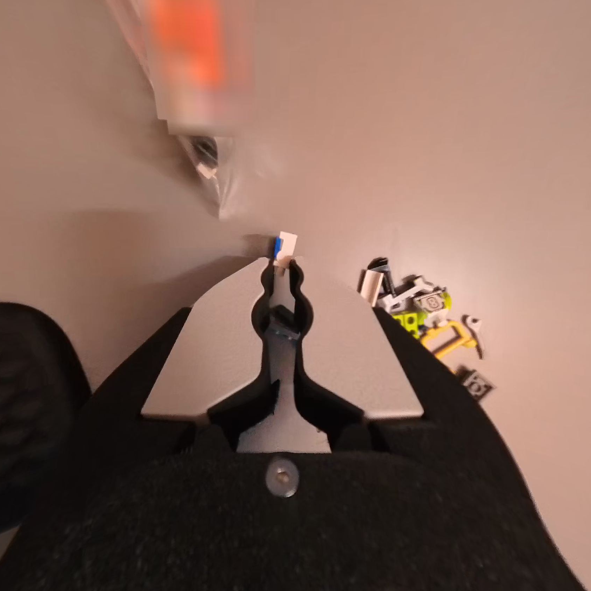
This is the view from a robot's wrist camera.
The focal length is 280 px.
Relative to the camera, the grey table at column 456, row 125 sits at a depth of 169 millimeters.
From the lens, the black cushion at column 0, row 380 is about 149 millimeters away.
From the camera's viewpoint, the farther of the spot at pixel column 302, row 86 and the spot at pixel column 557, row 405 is the spot at pixel column 557, row 405.
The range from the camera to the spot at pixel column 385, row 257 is 169 millimeters.
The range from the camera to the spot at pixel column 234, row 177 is 165 millimeters.
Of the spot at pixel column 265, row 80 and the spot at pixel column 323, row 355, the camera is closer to the spot at pixel column 323, row 355.
